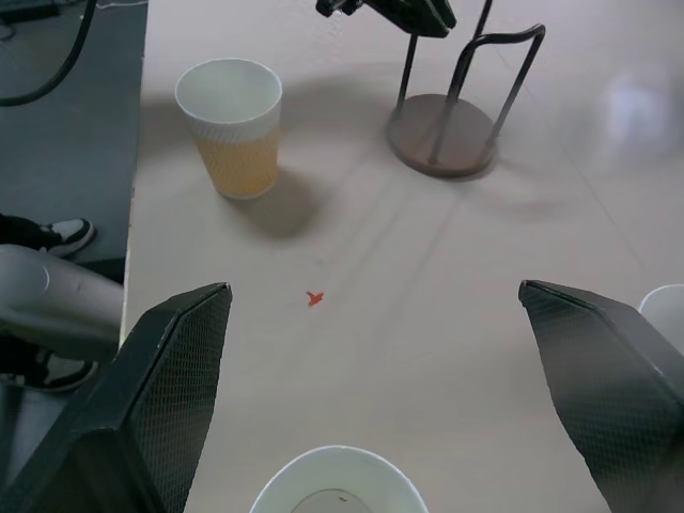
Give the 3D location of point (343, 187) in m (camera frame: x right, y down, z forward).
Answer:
(0.005, -0.058, 0.356)

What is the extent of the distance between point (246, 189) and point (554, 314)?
283 mm

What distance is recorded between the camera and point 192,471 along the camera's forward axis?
0.075 meters

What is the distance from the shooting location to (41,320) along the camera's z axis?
407 mm

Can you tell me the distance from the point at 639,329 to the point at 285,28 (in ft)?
1.614

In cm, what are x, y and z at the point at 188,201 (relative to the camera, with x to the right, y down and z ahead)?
(-11.9, -4.4, 34.0)

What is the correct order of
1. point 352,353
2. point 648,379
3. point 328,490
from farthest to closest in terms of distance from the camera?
1. point 352,353
2. point 328,490
3. point 648,379

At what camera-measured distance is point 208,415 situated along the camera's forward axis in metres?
0.085

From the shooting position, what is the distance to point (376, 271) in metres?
0.314

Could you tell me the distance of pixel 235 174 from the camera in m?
0.321

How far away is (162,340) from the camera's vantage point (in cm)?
7.0

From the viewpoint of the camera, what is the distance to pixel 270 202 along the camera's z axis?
0.344 meters

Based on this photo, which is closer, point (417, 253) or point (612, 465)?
point (612, 465)

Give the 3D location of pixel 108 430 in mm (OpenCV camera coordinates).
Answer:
(-30, 23, 55)

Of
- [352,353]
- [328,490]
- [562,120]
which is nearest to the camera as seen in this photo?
[328,490]

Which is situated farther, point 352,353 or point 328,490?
point 352,353

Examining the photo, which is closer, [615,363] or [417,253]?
[615,363]

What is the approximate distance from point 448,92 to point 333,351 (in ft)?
0.892

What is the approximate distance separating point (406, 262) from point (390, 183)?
3.07 inches

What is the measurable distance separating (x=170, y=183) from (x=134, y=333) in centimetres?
30.4

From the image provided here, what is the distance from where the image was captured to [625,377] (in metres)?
0.068

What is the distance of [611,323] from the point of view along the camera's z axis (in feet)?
0.237

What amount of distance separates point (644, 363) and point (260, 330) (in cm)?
24.4
